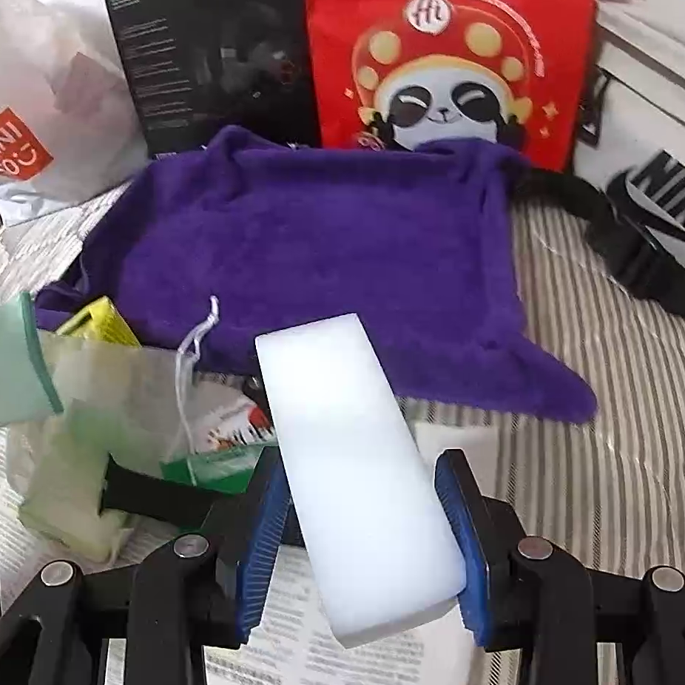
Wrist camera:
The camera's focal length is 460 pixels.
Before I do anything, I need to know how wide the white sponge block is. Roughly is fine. 29 millimetres
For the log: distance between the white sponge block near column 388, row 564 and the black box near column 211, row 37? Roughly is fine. 435 millimetres
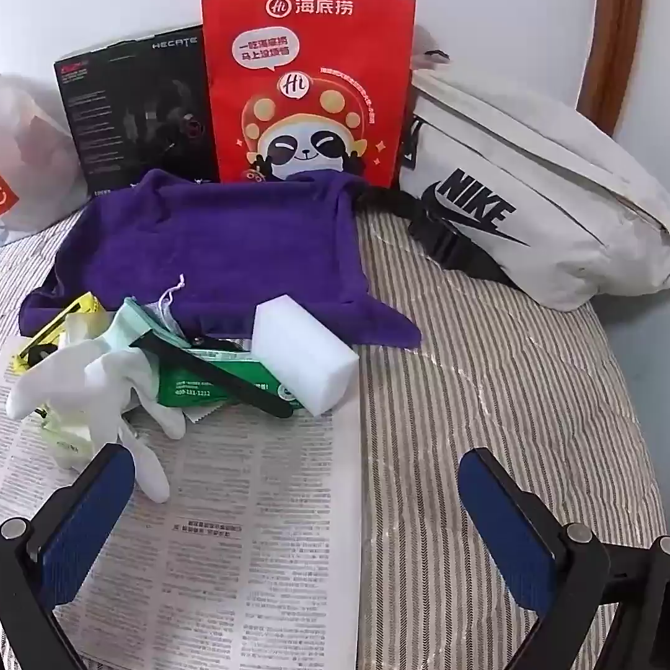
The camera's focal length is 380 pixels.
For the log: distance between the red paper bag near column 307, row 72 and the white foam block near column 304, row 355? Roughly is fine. 320 millimetres
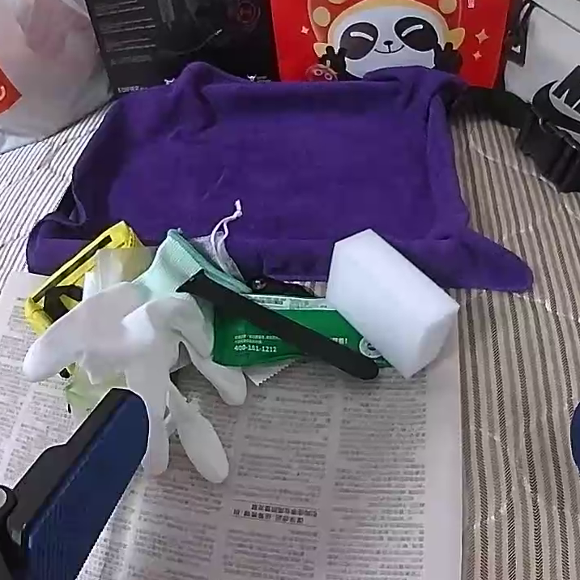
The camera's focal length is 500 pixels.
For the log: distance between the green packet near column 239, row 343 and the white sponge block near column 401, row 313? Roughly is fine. 104 millimetres
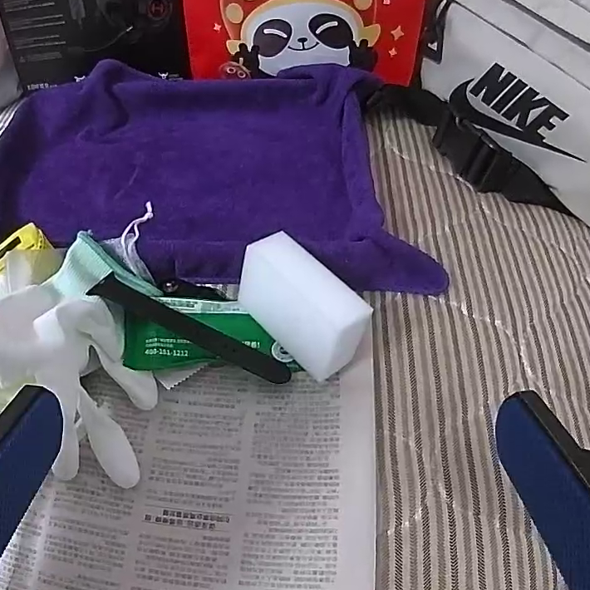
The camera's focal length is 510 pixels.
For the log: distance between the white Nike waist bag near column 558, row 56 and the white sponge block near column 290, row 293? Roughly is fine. 288 millimetres
